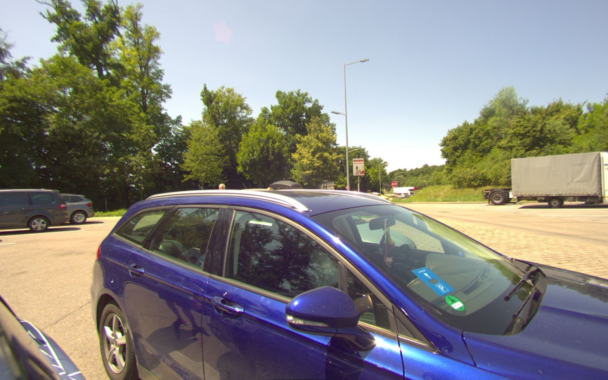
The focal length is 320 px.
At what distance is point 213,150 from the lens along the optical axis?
3345 centimetres

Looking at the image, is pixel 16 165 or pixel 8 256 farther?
pixel 16 165

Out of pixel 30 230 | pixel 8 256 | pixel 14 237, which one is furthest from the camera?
pixel 30 230

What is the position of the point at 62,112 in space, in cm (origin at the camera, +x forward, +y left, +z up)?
(2534, 1895, 592)

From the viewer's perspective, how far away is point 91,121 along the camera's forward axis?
25117 mm

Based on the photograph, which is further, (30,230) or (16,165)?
(16,165)

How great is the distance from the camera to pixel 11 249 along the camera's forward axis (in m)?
8.73

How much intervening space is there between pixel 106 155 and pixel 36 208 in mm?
14522

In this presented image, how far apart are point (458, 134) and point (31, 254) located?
168 feet

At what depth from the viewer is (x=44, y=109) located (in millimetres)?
25015

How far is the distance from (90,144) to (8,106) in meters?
7.50

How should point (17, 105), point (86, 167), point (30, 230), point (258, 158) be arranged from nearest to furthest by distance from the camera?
point (30, 230) < point (17, 105) < point (86, 167) < point (258, 158)

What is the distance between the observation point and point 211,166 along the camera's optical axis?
106 feet

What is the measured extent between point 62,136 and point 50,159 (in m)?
1.97

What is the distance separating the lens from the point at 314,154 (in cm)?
2457

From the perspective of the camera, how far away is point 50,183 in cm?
2434

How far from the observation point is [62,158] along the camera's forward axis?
2453cm

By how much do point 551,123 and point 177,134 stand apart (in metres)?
44.3

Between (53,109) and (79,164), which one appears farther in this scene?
(53,109)

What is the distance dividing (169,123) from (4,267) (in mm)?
39500

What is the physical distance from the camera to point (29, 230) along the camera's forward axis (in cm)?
1244

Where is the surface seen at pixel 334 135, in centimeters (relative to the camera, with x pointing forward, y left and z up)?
(2433, -275, 401)

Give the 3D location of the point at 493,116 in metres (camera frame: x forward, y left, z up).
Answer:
(47.67, -29.35, 10.67)
